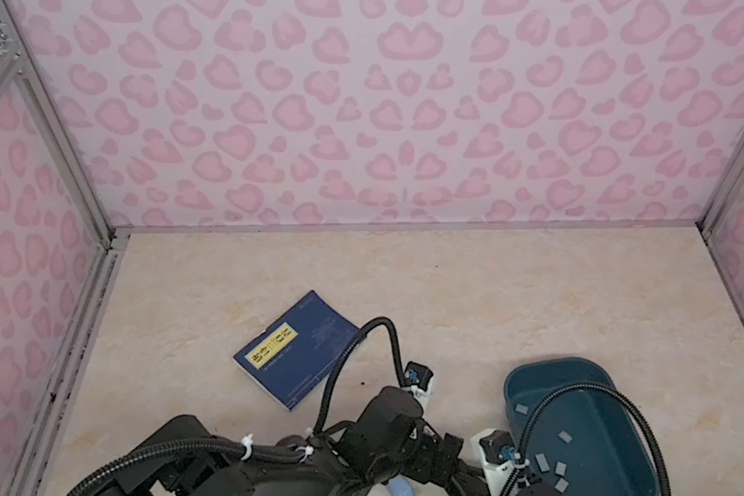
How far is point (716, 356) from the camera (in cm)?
104.9
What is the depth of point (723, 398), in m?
0.998
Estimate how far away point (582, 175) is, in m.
1.185
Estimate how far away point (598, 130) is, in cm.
110.7
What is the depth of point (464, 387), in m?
1.015
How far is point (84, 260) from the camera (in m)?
1.222
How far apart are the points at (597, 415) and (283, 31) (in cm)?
75.6
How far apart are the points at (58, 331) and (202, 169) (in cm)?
38.6
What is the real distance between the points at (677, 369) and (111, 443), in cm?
90.0
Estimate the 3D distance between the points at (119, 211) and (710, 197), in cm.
114.6
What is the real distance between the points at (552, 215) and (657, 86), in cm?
30.9
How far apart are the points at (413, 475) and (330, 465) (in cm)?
19.3
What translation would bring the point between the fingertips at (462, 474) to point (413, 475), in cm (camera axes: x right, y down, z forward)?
-6.7, -0.7, -2.7
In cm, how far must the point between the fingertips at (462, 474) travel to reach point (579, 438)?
21.3
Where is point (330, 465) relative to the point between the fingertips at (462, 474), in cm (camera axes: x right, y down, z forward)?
-16.4, -6.5, -18.3
